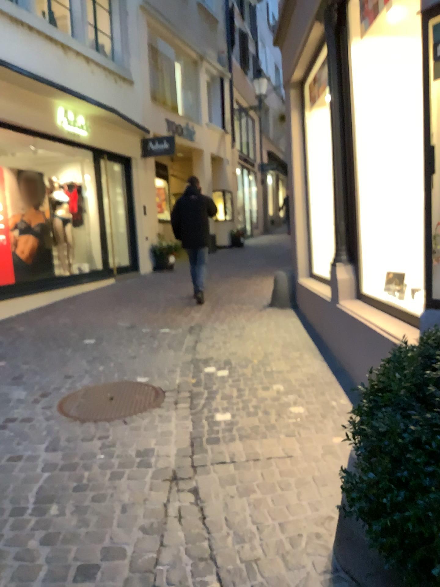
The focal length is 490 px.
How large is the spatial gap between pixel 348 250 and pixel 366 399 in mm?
2797

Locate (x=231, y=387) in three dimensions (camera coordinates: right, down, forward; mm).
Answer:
(91, 733, 3582)

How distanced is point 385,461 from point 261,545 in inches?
46.6

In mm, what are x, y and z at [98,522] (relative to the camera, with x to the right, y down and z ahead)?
(-509, 996, 2074)

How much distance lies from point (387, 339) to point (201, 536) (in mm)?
1515

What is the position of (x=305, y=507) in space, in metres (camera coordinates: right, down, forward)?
(0.37, 0.94, 2.09)

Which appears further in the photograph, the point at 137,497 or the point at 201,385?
the point at 201,385

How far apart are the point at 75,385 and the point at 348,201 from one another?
8.18 ft

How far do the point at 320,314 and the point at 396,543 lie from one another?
3.58 m

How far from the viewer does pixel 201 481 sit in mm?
2369

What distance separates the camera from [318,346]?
14.2 ft

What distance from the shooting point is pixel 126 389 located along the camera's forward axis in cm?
361

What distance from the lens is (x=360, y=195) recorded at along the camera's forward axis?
12.2 feet

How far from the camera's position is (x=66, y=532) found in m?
2.02

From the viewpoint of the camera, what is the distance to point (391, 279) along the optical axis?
11.6 ft

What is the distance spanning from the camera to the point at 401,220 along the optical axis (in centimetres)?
364

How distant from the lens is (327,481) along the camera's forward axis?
7.40 ft

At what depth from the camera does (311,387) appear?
11.3ft

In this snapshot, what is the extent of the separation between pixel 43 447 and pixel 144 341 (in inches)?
83.0
